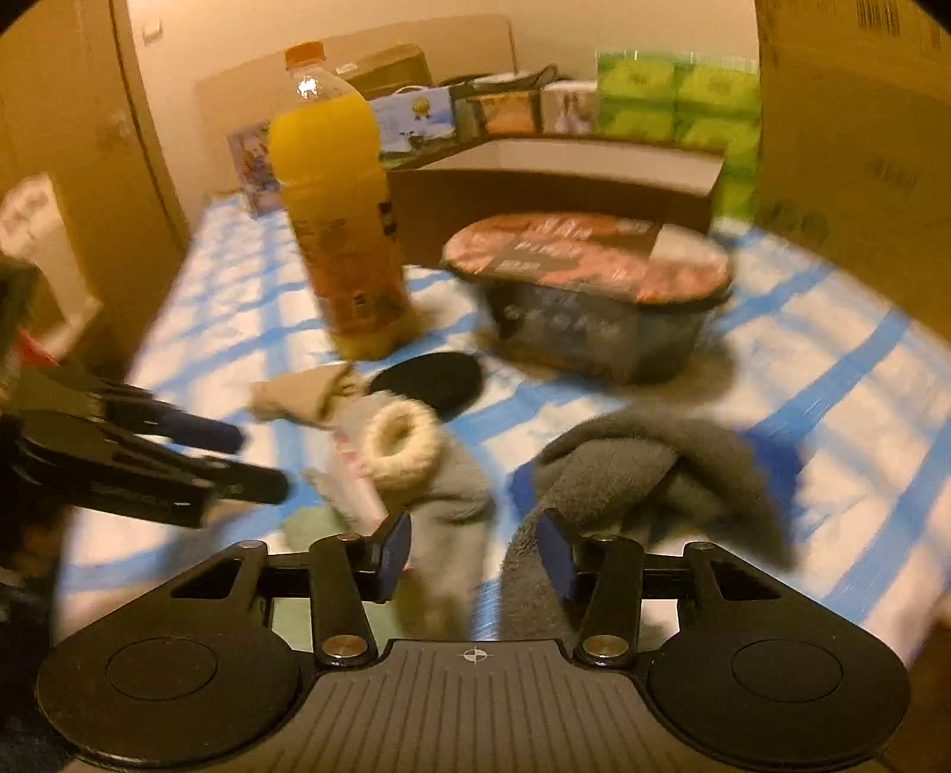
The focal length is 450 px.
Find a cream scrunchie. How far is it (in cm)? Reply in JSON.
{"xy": [401, 449], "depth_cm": 22.2}
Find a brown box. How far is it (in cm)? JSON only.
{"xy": [467, 184], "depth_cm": 38.4}
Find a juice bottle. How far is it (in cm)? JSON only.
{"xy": [321, 146], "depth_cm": 26.5}
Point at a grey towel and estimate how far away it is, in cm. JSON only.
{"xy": [629, 471], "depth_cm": 17.9}
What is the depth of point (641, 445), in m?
0.185
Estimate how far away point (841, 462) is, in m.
0.217
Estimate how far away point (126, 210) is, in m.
1.255
